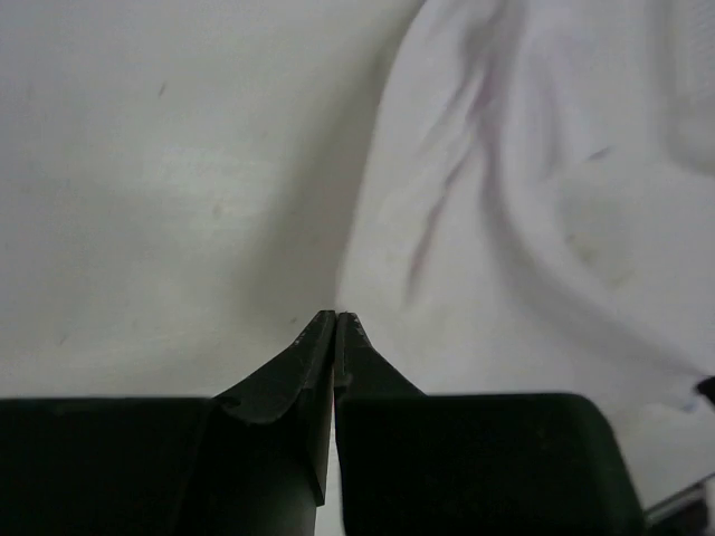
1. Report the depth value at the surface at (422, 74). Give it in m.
That's 0.311 m.
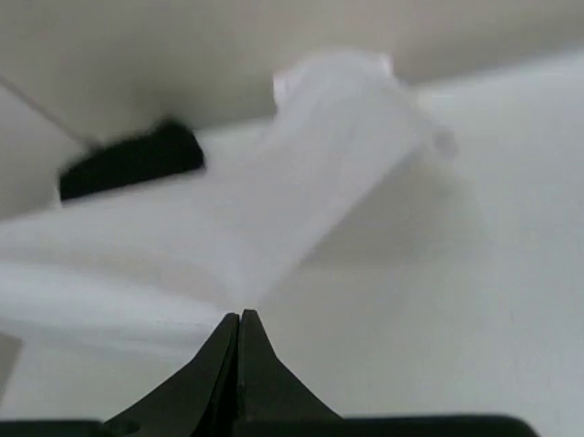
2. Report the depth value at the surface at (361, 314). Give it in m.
That's 0.527 m.
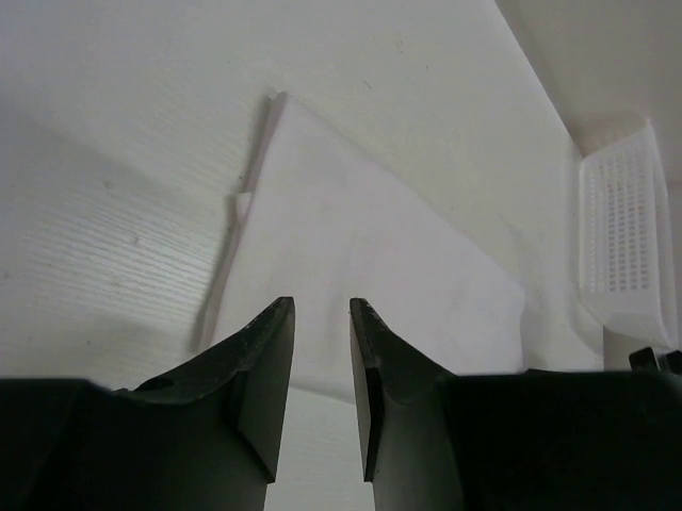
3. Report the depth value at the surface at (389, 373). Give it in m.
That's 0.080 m.
